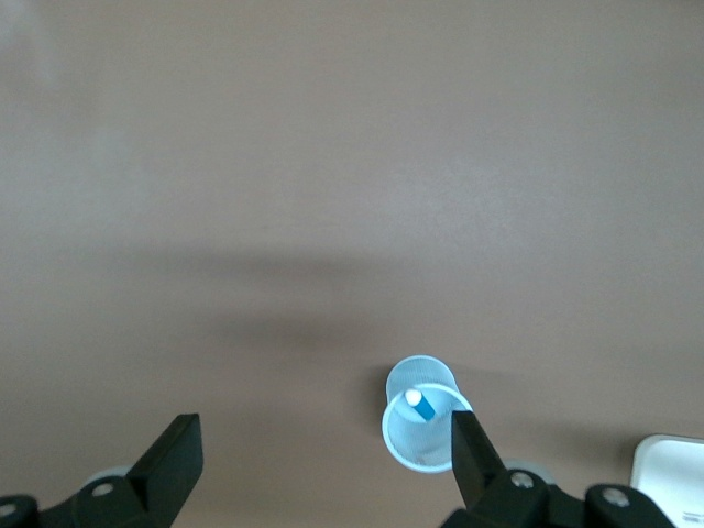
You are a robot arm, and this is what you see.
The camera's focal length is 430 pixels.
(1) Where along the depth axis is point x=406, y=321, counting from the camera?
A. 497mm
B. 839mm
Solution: A
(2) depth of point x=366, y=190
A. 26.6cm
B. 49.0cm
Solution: B
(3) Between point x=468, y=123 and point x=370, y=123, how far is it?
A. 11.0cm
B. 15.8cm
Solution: A
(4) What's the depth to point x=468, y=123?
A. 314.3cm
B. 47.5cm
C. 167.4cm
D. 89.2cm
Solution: B
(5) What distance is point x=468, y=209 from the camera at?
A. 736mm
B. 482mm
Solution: B
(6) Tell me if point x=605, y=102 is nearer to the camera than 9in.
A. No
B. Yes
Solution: A
